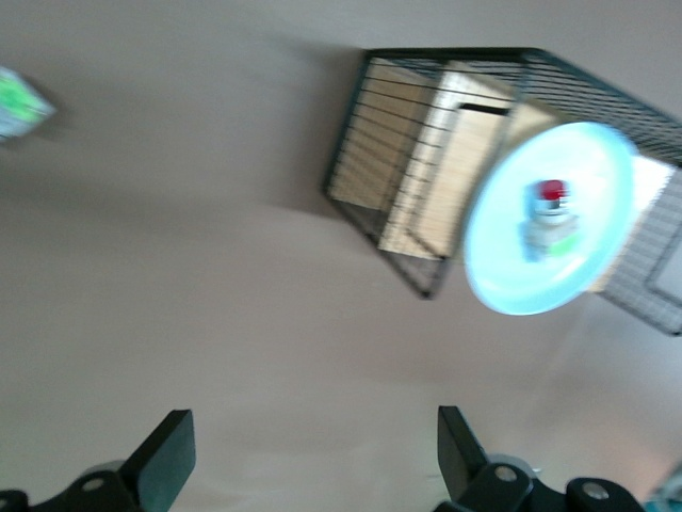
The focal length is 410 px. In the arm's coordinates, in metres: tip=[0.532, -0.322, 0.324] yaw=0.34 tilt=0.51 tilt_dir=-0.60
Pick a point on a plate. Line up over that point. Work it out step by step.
Plate: pixel (588, 155)
Where the gripper would land: (235, 181)
Error right in the image ≈ 0.294 m
Error up in the image ≈ 0.039 m
Image right, in the arm's axes = (cos(yaw), sin(yaw)) = (cos(0.34), sin(0.34)) = (0.943, 0.333)
Image up, in the arm's axes = (-sin(yaw), cos(yaw)) = (-0.333, 0.943)
Move = error right × image right + error up × image up = 0.294 × (0.943, 0.333) + 0.039 × (-0.333, 0.943) = (0.264, 0.135) m
Target = tip + move = (0.532, -0.322) + (0.264, 0.135) = (0.796, -0.187) m
Length of the move = √(0.264² + 0.135²) = 0.297 m
Lined up before moving (within 0.02 m)? 0.297 ≥ 0.02, so no
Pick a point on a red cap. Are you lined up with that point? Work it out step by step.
Red cap: pixel (552, 189)
Where the gripper would land: (235, 181)
Error right in the image ≈ 0.246 m
Error up in the image ≈ 0.018 m
Image right, in the arm's axes = (cos(yaw), sin(yaw)) = (cos(0.34), sin(0.34)) = (0.943, 0.333)
Image up, in the arm's axes = (-sin(yaw), cos(yaw)) = (-0.333, 0.943)
Move = error right × image right + error up × image up = 0.246 × (0.943, 0.333) + 0.018 × (-0.333, 0.943) = (0.226, 0.099) m
Target = tip + move = (0.532, -0.322) + (0.226, 0.099) = (0.758, -0.223) m
Length of the move = √(0.226² + 0.099²) = 0.247 m
Lined up (within 0.02 m)? 0.247 ≥ 0.02, so no
